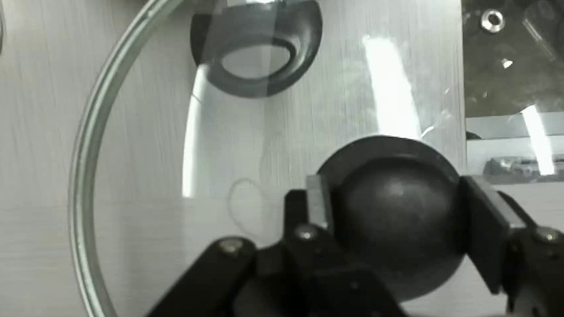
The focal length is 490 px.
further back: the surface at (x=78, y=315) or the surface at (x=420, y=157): surface at (x=78, y=315)
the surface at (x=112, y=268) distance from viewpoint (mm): 453
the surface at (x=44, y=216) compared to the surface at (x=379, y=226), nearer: surface at (x=379, y=226)
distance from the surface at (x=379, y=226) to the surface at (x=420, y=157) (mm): 30
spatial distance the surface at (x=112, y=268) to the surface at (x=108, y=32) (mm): 210
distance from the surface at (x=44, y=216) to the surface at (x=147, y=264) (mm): 106
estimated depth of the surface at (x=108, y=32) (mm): 424
